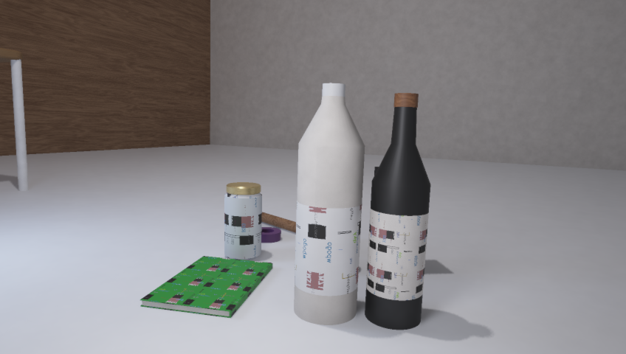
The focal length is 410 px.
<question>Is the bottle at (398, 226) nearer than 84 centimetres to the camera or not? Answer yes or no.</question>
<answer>Yes.</answer>
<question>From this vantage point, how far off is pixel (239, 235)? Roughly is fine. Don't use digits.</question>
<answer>Seventy-five centimetres.</answer>
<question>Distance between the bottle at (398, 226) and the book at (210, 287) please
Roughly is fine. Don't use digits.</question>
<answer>Thirty centimetres.</answer>
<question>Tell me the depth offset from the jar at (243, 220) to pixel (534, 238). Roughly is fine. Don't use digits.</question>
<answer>Twenty-five centimetres.</answer>
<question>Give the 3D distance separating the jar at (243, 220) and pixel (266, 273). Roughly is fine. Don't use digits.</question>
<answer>Eleven centimetres.</answer>
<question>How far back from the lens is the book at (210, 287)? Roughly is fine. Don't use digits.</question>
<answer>Sixty-one centimetres.</answer>
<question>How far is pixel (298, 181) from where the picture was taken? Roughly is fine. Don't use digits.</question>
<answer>Fifty-three centimetres.</answer>
